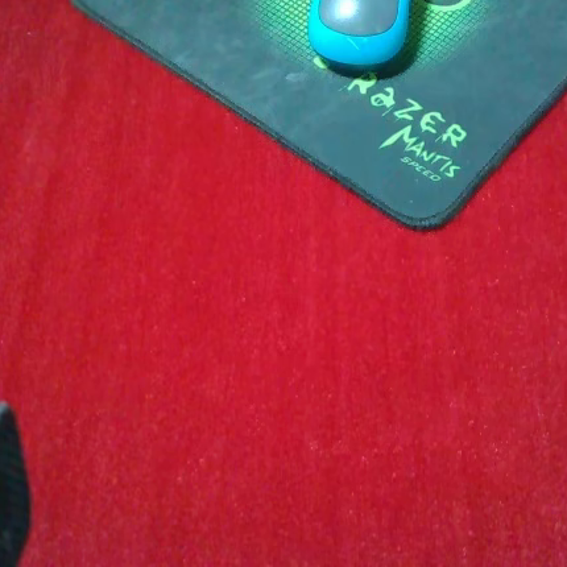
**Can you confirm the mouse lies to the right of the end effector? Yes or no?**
Yes.

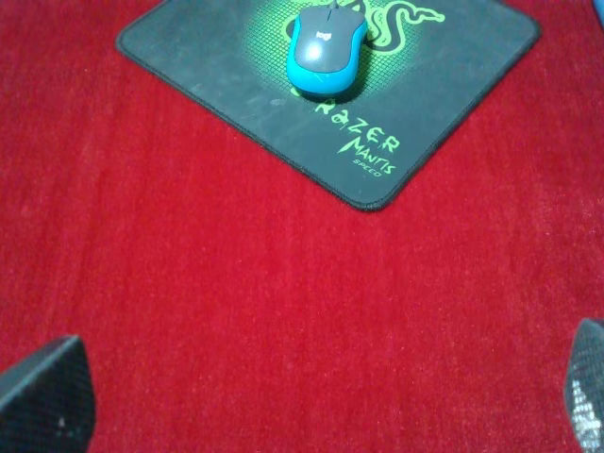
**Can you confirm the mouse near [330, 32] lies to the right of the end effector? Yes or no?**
Yes.

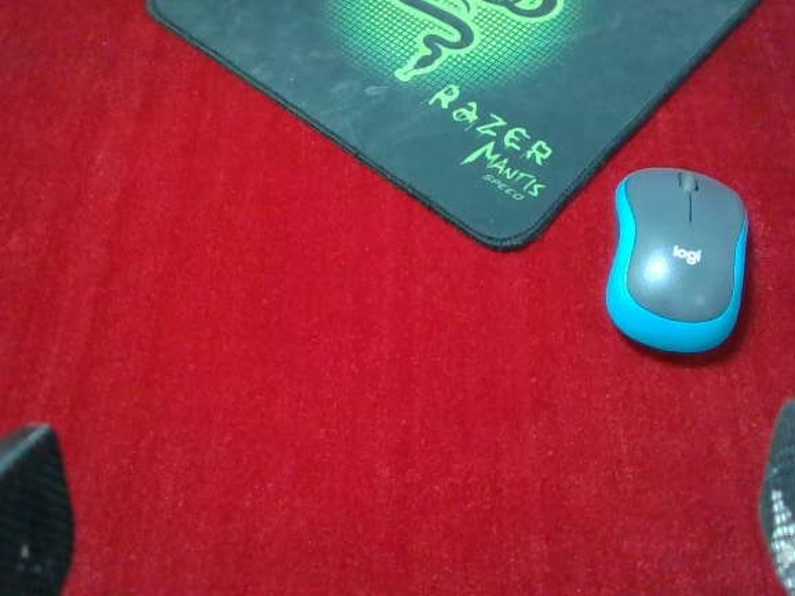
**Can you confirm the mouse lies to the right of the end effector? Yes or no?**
Yes.

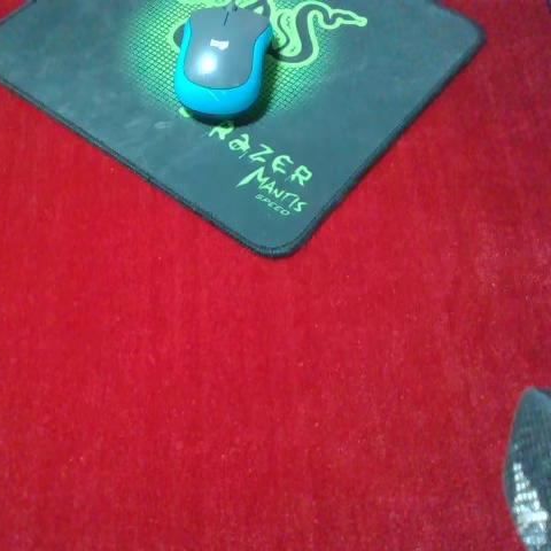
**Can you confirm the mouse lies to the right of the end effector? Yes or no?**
Yes.

